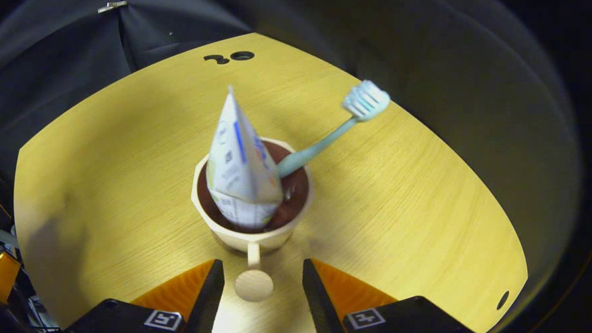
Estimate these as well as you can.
How much deeper does the surface at column 194, row 161 sit in the image than the surface at column 156, row 310 (cm)?
Answer: Around 21.9 centimetres.
Give me the depth of the surface at column 204, row 229. (in cm)
Answer: Around 22.3 centimetres.
The surface at column 98, row 240 closer than the surface at column 95, row 161? Return a boolean.
Answer: True
Along the viewing direction, how far away is the surface at column 84, row 205 (cm)?
Answer: Around 20.7 centimetres.
